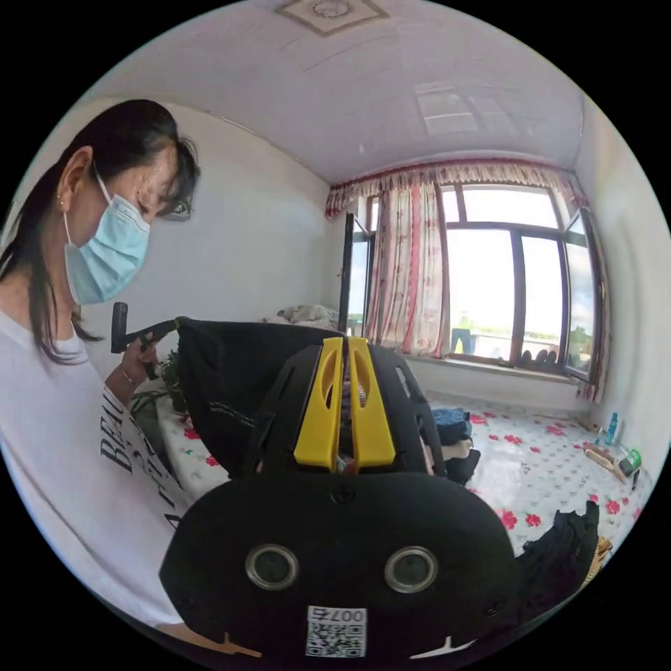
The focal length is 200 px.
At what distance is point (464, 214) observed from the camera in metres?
2.023

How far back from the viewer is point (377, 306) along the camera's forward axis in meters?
2.835

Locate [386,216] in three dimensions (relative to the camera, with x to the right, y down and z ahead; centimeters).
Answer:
(82.6, -190.2, 258.1)

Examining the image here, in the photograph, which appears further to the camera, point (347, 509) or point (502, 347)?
point (502, 347)

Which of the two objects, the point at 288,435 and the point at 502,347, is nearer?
the point at 288,435

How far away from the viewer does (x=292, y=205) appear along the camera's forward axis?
7.929ft

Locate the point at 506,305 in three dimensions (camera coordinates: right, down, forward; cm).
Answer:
(221.3, -45.8, 189.5)

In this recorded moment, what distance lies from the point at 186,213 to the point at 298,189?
1.743 meters

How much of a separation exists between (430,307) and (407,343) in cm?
59.6

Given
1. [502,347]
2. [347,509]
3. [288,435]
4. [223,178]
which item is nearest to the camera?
[347,509]

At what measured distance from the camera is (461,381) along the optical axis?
218.0 cm

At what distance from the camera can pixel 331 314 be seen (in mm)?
2719

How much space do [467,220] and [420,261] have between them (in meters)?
0.958

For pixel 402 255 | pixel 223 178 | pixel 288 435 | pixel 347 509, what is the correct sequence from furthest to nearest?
pixel 402 255, pixel 223 178, pixel 288 435, pixel 347 509

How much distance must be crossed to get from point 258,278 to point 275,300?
0.368m

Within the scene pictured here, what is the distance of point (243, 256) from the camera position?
202.8 centimetres

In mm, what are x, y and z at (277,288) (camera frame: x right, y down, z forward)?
(-728, -696, 2478)

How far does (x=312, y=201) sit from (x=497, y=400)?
3906 millimetres

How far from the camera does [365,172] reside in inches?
98.71

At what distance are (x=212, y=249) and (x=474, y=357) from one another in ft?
11.149

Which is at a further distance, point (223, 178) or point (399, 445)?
point (223, 178)

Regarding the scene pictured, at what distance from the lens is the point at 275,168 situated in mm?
2031

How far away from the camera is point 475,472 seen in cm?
91.3
